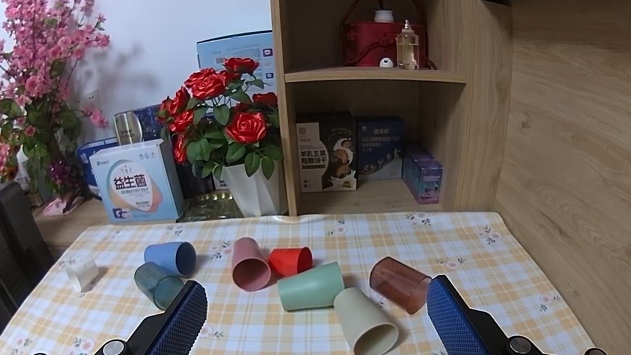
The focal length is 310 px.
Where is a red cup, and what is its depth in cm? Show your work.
Position in the image: (290, 260)
Endpoints: (268, 263), (312, 261)
Apparent span = √((312 - 268)² + (263 - 261)²) = 44 px
Real span ≈ 8.4 cm
Distance from the camera = focal length · real span / apparent span = 310 · 8.4 / 44 = 59.2 cm
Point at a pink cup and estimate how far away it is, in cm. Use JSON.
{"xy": [249, 270], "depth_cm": 58.4}
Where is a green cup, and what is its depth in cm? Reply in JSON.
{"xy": [310, 293], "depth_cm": 48.2}
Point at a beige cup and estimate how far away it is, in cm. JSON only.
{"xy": [367, 323], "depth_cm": 39.0}
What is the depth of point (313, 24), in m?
0.855
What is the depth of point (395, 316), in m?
0.481
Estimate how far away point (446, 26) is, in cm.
64.0
